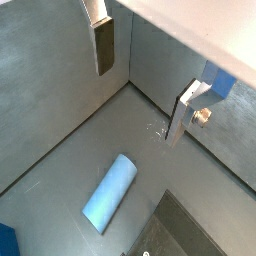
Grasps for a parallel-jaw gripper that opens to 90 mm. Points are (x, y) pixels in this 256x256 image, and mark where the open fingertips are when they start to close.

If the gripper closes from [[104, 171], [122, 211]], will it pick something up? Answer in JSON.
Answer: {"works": true}

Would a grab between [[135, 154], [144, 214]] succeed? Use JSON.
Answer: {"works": false, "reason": "slips"}

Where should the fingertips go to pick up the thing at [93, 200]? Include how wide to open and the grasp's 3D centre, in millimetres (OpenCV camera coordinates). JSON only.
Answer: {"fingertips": [[98, 178], [126, 207]], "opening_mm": 65, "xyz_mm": [-24, 85, 278]}

